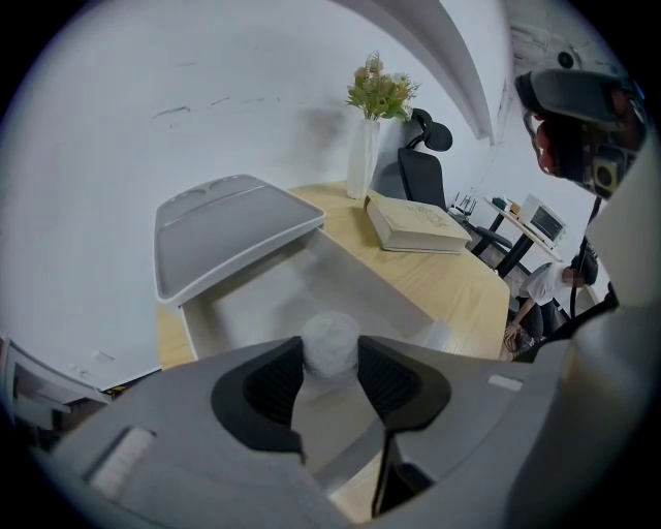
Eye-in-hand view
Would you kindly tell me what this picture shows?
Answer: A gripper with black fingers holds a white, rounded object over an open storage box on a wooden table, with a vase of flowers and a thick book nearby.
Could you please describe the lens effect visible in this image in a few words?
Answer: Wide fisheye view, dark corners
Give me the range from the camera to the spot at pixel [193, 234]. I need it in millimetres. A rough figure will do. Don't use digits.
Answer: one hundred fifty-seven millimetres
I want to know how far the office chair @ [423, 166] is from the camera. I need it in millimetres. A rough figure will do. Don't use digits.
Answer: six hundred thirty-one millimetres
Quick one: depth of the spot at pixel [312, 353], in millimetres? A rough figure will do. Don't use digits.
Answer: ninety-one millimetres
Tell me how far into the scene the spot at pixel [373, 387] sits, measured from the camera. I need it in millimetres. A rough figure will do. Don't use digits.
Answer: seventy-one millimetres
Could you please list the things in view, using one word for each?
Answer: Gripper, box, lid, table, book, vase, flowers, chair, wall, person
